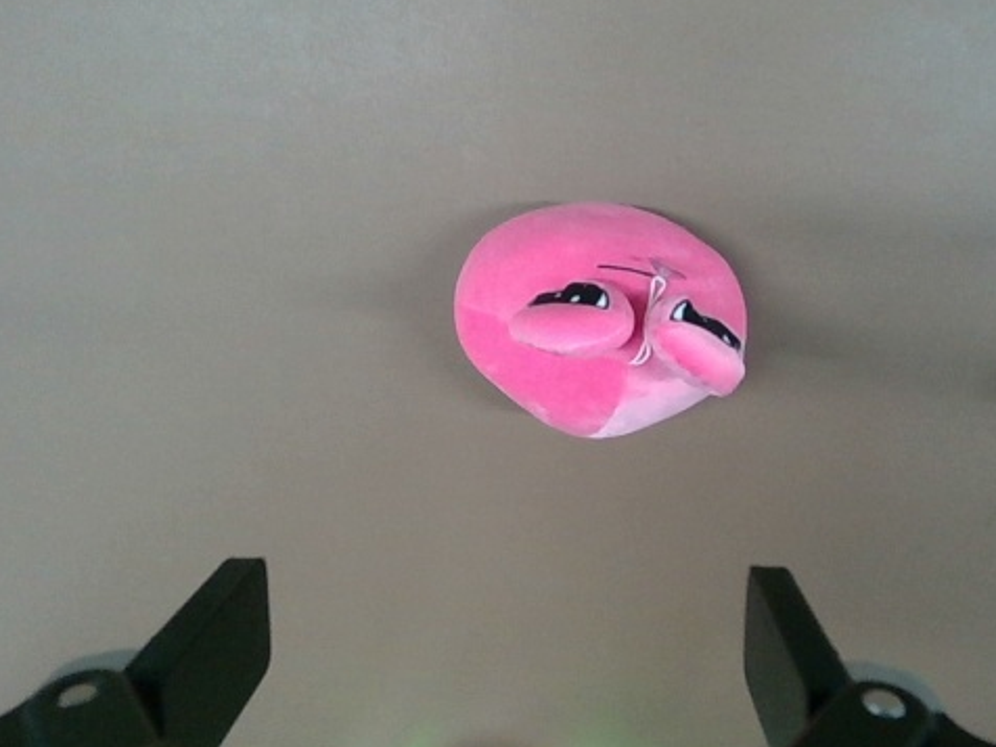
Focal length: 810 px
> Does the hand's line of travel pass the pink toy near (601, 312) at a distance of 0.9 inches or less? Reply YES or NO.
NO
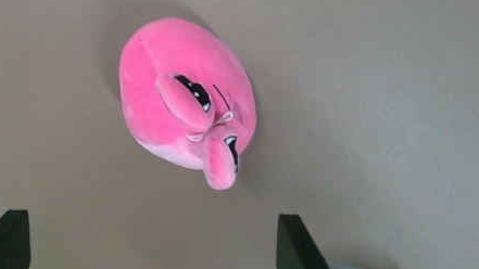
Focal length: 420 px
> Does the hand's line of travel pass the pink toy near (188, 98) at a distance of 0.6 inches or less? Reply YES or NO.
NO
